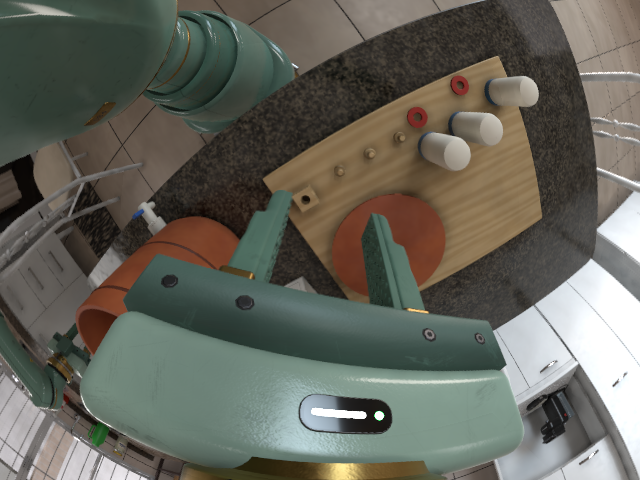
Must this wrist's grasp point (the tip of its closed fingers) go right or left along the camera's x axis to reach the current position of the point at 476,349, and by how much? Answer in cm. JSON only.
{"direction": "right", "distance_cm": 4.2}

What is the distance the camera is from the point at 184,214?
0.45 m

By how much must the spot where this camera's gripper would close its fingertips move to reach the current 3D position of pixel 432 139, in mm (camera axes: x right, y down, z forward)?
(157, -131, 172)

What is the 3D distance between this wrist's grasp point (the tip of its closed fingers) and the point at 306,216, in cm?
28.4

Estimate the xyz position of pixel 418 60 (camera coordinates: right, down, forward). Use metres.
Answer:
(0.158, -0.288, 0.318)

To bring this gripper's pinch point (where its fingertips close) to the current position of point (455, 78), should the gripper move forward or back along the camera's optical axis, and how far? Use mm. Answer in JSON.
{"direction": "forward", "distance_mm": 160}

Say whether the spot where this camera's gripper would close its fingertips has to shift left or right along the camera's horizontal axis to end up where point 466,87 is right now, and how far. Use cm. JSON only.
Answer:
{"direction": "right", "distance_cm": 23.5}

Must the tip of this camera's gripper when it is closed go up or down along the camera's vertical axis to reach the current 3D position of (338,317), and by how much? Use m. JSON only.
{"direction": "down", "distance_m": 0.034}

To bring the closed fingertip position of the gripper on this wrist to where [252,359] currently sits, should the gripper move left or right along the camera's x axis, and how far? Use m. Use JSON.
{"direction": "left", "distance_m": 0.019}

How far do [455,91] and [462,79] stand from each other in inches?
1.07

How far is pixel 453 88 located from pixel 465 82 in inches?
1.09

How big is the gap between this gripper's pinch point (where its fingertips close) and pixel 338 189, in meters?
0.27

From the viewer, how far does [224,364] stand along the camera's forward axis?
1.72 inches

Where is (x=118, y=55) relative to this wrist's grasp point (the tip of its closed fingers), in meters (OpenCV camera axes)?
(-0.217, -0.180, 0.005)

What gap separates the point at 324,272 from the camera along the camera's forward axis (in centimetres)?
49.9

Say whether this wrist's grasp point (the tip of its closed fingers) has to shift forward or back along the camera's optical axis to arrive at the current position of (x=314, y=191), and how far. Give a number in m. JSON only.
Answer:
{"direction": "forward", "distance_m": 0.261}

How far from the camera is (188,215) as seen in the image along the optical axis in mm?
447

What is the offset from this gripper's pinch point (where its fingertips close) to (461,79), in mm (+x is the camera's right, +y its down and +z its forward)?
(225, -246, 160)

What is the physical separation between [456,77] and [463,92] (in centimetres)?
2.7

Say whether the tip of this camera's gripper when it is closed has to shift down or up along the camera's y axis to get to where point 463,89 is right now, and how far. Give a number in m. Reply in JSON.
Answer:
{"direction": "up", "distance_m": 0.231}
